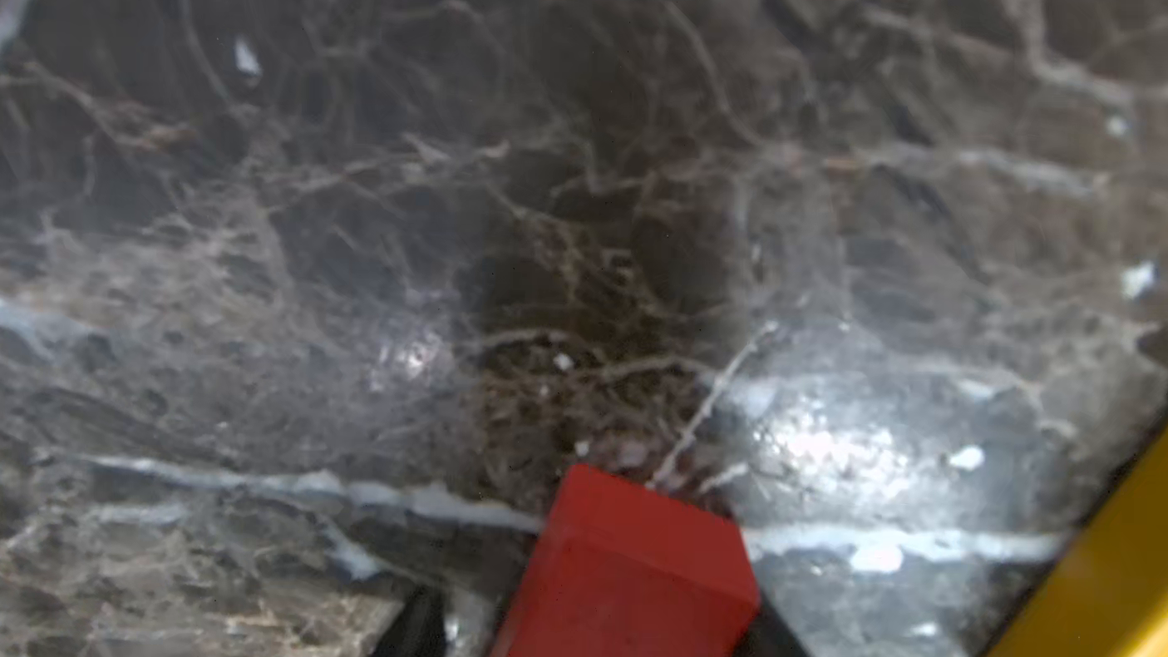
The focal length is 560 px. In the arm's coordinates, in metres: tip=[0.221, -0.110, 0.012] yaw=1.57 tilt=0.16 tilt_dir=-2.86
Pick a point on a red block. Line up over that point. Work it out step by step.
Red block: at (603, 635)
Going straight down, the gripper lands at: (575, 607)
Gap right in the picture ≈ 0.004 m
Gap up in the picture ≈ 0.010 m, ignoring height (the point only appears below the landing spot because of the viewpoint)
Picture right, in the arm's axes = (cos(yaw), sin(yaw)) = (cos(1.57), sin(1.57)) = (0.001, 1.000)
Picture up, in the arm's axes = (-sin(yaw), cos(yaw)) = (-1.000, 0.001)
Move = gap right · picture right + gap up · picture up = 0.004 · (0.001, 1.000) + 0.010 · (-1.000, 0.001) = (-0.010, 0.004) m
New position = tip + move = (0.221, -0.110) + (-0.010, 0.004) = (0.211, -0.106) m
Distance to move = √((-0.010)² + 0.004²) = 0.011 m
Lined up before the move (within 0.02 m)? 0.011 < 0.02, so yes
